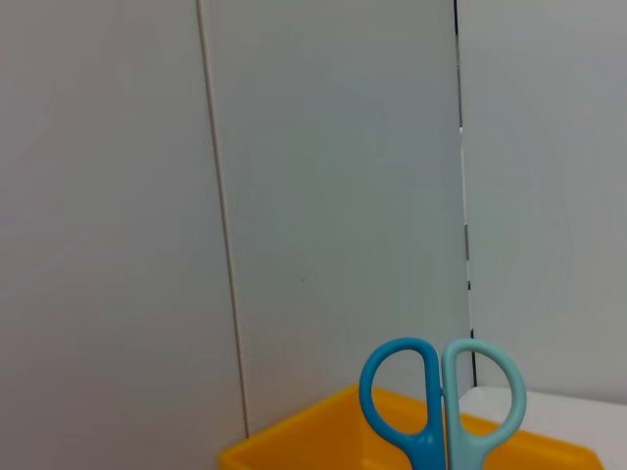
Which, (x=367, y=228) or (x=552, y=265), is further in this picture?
(x=552, y=265)

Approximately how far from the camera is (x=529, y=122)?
0.66m

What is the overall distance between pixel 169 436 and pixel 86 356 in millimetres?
80

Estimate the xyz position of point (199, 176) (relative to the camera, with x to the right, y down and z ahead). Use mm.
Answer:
(-67, -38, 372)

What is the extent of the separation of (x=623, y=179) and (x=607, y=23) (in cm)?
15.9

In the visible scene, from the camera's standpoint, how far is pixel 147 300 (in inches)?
13.48

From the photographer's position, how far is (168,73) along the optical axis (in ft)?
1.15

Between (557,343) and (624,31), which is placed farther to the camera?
(557,343)

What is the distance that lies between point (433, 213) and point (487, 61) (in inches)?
7.32

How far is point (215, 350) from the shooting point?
386mm

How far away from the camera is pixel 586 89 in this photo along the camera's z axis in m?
0.63

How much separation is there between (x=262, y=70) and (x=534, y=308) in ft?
1.50

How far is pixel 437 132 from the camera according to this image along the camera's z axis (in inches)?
25.55

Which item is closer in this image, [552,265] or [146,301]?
[146,301]

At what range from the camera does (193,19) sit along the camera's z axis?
36.5 centimetres

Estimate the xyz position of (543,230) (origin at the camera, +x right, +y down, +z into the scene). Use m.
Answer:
(0.267, -0.008, 0.677)

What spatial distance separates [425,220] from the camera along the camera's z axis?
24.85 inches

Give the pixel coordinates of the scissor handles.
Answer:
[441,401]
